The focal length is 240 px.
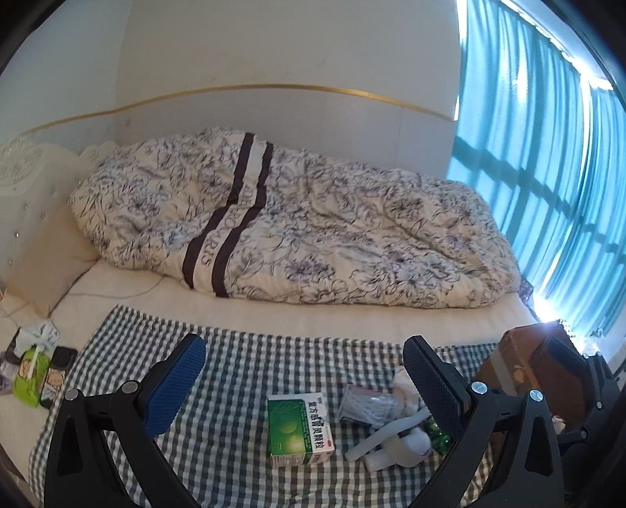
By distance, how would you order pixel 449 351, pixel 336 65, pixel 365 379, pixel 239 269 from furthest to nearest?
pixel 336 65 > pixel 239 269 > pixel 449 351 > pixel 365 379

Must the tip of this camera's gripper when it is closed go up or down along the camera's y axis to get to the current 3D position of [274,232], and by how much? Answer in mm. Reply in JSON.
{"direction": "up", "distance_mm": 139}

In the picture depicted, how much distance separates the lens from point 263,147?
0.845 meters

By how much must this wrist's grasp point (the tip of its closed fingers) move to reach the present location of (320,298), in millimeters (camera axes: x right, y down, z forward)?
(40, 35, 417)

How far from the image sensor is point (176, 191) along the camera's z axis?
70.8cm

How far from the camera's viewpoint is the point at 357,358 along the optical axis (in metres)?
0.441

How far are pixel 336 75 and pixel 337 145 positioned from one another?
0.380 m

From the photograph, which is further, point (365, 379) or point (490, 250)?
point (490, 250)

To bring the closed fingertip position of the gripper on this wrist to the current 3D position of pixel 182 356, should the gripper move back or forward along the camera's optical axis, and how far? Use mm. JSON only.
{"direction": "back", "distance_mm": 43}

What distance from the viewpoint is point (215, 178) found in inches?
28.53

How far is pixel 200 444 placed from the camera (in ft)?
0.879

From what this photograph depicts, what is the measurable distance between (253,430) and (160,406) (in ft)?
1.018

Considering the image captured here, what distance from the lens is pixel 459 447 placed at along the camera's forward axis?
1.59 inches

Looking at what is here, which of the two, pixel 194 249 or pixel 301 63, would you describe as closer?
pixel 194 249

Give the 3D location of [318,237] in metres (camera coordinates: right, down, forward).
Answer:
(0.044, -0.090, 0.690)

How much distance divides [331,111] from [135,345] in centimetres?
121.3

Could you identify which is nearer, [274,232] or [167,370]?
[167,370]

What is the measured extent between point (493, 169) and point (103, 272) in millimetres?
2026

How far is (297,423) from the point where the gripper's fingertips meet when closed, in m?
0.203

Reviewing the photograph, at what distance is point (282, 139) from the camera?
1087mm

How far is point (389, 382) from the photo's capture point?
0.393 m

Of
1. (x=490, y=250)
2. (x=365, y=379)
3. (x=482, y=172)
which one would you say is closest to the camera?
(x=365, y=379)

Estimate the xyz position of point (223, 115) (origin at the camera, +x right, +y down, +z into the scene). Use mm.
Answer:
(-413, -792, 1020)

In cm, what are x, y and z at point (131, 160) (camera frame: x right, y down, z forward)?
(-62.7, -39.5, 65.0)

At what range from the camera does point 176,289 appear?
0.572m

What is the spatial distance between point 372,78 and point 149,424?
4.426ft

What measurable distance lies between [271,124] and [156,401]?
1.249 meters
